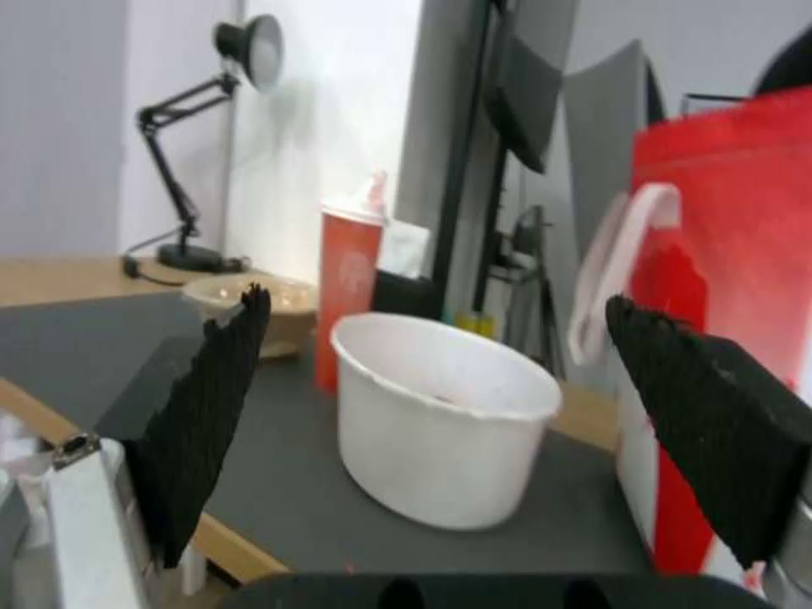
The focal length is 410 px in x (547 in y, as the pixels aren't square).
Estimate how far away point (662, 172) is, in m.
0.296
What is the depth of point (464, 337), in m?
0.504
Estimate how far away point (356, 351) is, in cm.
45.8
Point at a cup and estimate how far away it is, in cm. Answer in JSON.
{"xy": [351, 233], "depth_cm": 49.0}
